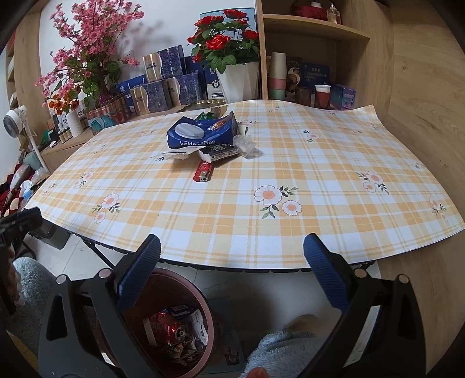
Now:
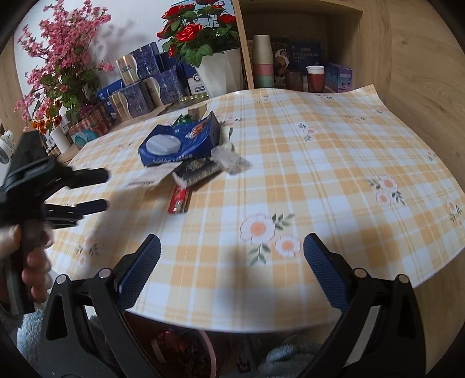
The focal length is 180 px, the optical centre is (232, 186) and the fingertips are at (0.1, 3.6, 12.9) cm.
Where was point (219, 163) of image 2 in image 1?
[239, 148]
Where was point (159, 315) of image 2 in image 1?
[178, 256]
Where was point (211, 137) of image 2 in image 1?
[232, 129]
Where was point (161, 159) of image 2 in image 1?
[187, 141]
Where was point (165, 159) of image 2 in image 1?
[191, 142]
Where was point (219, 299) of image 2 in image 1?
[236, 243]
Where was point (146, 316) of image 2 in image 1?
[164, 258]
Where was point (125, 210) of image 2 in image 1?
[151, 177]
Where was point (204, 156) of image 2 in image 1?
[225, 143]
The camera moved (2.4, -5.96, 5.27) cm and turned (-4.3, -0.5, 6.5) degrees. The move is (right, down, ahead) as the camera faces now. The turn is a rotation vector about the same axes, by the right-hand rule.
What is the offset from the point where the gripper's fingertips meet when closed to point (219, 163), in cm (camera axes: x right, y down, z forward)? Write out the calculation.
In image 1: (239, 148)
Lens distortion: small
With the camera's turn undone = (239, 148) rotated by (4.3, 0.5, -6.5) degrees = (236, 133)
Disparity in y = 133 - 163 = -30 px
Pixels from centre = 133 - 186 = -53 px
Depth = (focal length × move down - pixels from centre × move ahead) / disparity = (180 × (-5.96) - (-53) × 5.27) / (-30) = (-1072.8 - (-279.31)) / (-30) = -793.49 / (-30) = 26.4 cm
Right of the camera = (x - centre x) × depth / focal length = (219 - 232) × 26.4 / 180 = -1.9 cm
Down from the camera = (y - centre y) × depth / focal length = (163 - 186) × 26.4 / 180 = -3.4 cm
Offset = (right, down, depth) - fingertips = (-1.9, -3.4, 26.4) - (0.1, 3.6, 12.9) = (-2.0, -7.0, 13.5) cm
Would the fingertips close on that exact spot? no
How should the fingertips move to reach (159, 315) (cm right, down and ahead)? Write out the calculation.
In image 1: (178, 256)
Lens distortion: too large to triangulate
Depth ≈ 13.5 cm
Right of the camera ≈ -7.4 cm
Down from the camera ≈ 13.0 cm
Offset = (right, down, depth) - fingertips = (-7.4, 13.0, 13.5) - (0.1, 3.6, 12.9) = (-7.5, 9.4, 0.6) cm
Would the fingertips close on that exact spot? no
